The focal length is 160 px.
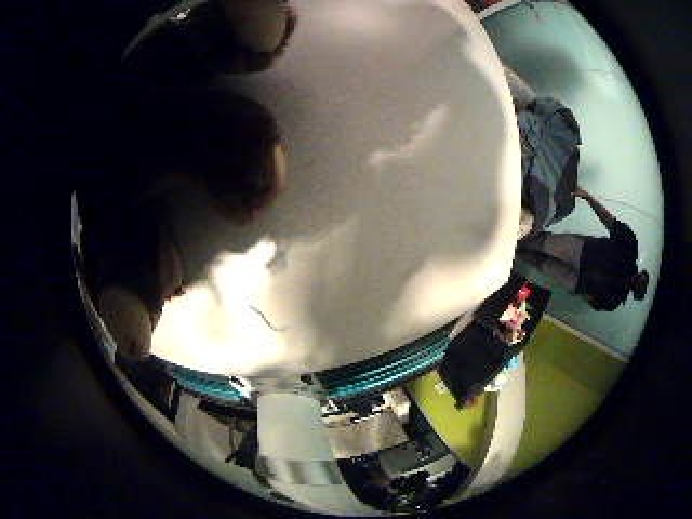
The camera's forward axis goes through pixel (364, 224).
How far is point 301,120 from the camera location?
0.080 metres

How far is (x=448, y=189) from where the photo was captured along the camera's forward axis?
123 mm

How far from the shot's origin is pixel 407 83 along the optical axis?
96mm

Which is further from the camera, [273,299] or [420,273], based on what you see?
[420,273]

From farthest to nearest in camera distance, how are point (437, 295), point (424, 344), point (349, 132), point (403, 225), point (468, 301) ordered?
point (424, 344) → point (468, 301) → point (437, 295) → point (403, 225) → point (349, 132)

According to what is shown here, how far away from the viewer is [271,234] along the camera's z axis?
0.086 meters

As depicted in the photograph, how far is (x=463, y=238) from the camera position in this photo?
140 mm

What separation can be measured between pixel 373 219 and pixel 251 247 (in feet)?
0.254

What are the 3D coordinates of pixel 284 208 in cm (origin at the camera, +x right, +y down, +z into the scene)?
(-4.7, -0.7, 8.6)

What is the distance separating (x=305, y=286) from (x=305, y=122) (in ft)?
0.332

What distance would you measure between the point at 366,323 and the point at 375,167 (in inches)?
4.73

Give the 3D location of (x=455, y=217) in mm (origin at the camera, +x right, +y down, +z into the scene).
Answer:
(76, -3, 131)

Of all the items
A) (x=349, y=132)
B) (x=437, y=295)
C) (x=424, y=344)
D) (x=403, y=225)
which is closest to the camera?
(x=349, y=132)

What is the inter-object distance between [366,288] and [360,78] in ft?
0.478

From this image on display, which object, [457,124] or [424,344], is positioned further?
[424,344]

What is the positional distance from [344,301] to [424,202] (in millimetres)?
94

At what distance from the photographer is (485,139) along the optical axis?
131mm

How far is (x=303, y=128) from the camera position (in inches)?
3.21

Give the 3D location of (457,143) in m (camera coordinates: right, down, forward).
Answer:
(0.076, -0.065, 0.119)

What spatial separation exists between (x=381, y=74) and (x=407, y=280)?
6.14 inches

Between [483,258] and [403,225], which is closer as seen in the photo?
[403,225]

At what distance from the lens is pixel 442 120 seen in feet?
0.362

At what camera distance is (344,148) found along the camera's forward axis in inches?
3.60
